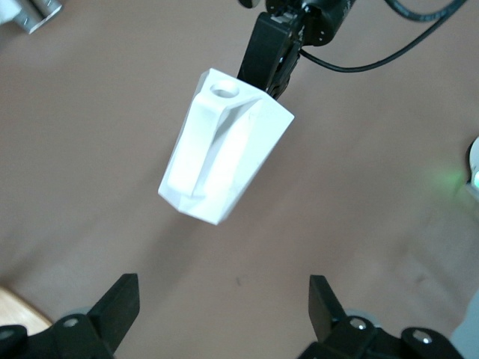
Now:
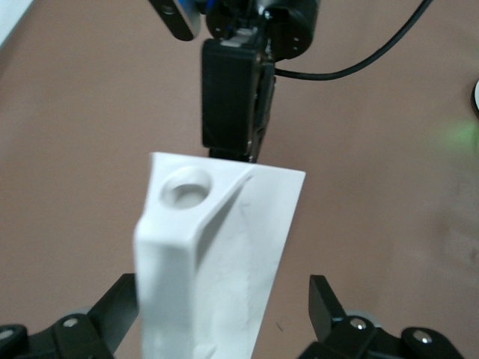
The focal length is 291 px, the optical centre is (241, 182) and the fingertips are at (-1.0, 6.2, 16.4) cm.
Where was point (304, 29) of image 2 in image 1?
[330, 28]
